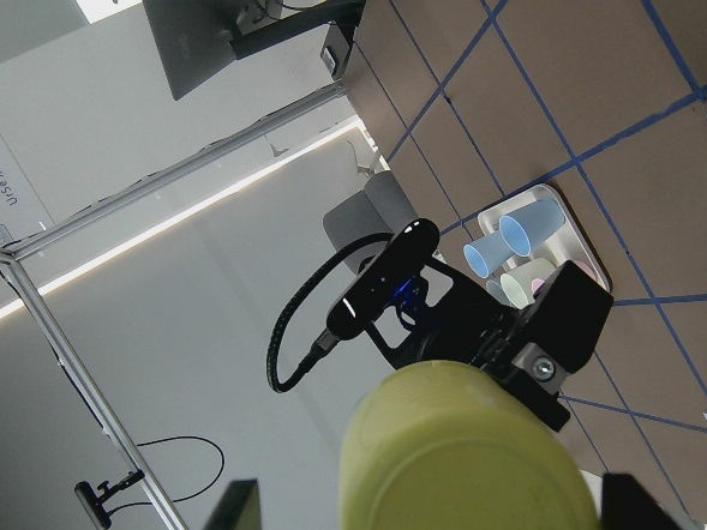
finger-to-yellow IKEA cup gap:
20 millimeters.
